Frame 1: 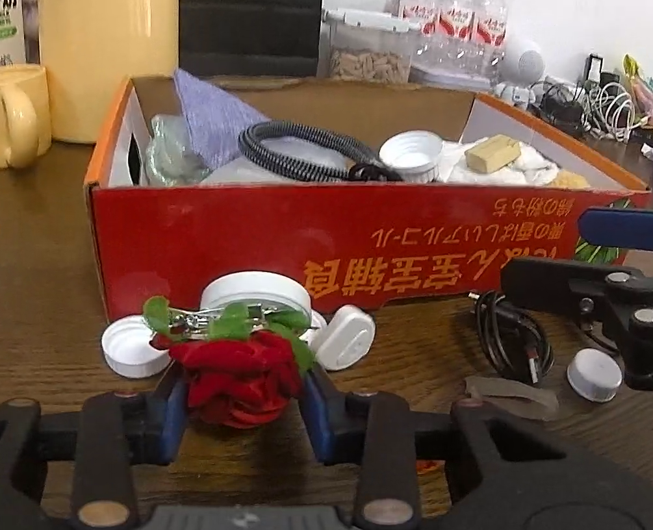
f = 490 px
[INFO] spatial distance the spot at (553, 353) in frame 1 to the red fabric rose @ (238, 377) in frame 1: 18.0 centimetres
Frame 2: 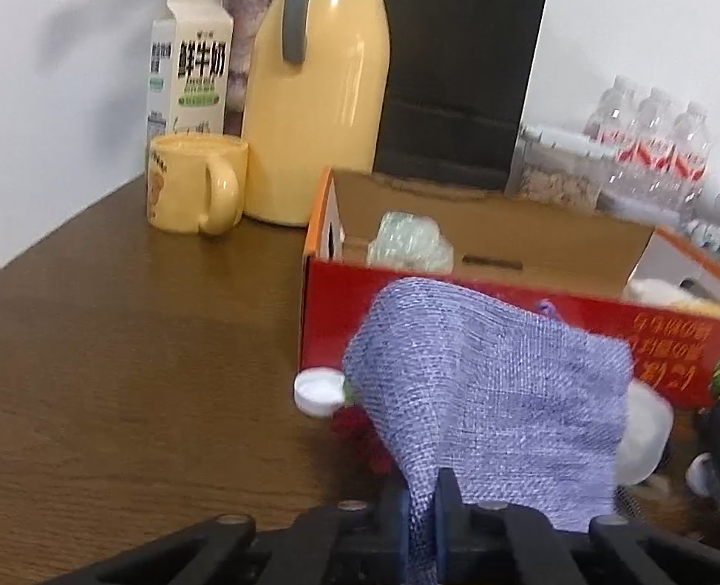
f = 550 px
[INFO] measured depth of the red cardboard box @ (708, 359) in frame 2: 29.7 centimetres
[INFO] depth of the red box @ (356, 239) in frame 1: 21.3 centimetres
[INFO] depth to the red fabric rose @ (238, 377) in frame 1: 12.9 centimetres
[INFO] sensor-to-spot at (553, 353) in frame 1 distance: 23.5 centimetres
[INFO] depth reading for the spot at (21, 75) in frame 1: 36.5 centimetres
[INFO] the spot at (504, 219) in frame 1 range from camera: 23.3 centimetres
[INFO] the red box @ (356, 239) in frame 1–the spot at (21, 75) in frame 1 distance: 37.2 centimetres
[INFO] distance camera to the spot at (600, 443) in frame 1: 18.5 centimetres
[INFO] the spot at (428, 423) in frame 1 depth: 9.8 centimetres
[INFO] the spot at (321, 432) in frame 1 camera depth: 10.4 centimetres
